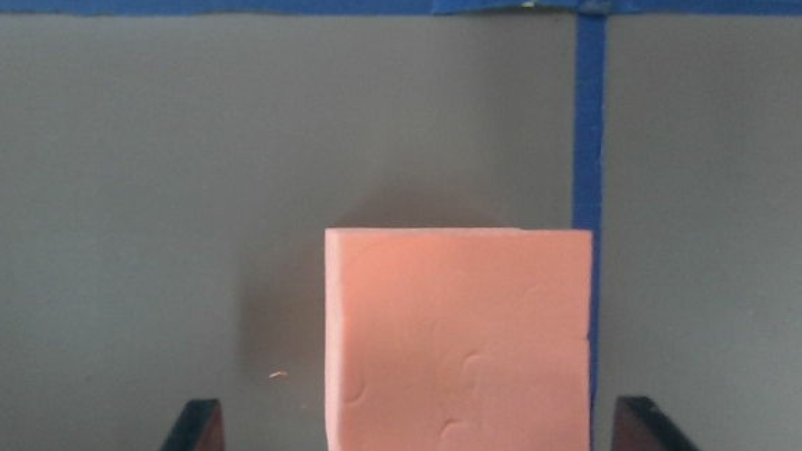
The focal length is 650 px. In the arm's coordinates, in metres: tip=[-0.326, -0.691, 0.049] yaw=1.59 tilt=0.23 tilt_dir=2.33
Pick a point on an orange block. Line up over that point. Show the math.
Orange block: pixel (458, 368)
Where the gripper would land: (415, 419)
Gap right in the picture: about 0.006 m
Gap up in the picture: about 0.016 m
Picture right, in the arm's axes = (cos(yaw), sin(yaw)) = (cos(1.59), sin(1.59)) = (-0.019, 1.000)
Picture up, in the arm's axes = (-sin(yaw), cos(yaw)) = (-1.000, -0.019)
Move = gap right * picture right + gap up * picture up = 0.006 * (-0.019, 1.000) + 0.016 * (-1.000, -0.019) = (-0.016, 0.006) m
Target = tip + move = (-0.326, -0.691) + (-0.016, 0.006) = (-0.342, -0.685) m
Distance to move = sqrt((-0.016)^2 + 0.006^2) = 0.017 m
Lined up before moving (within 0.02 m)? 0.017 < 0.02, so yes
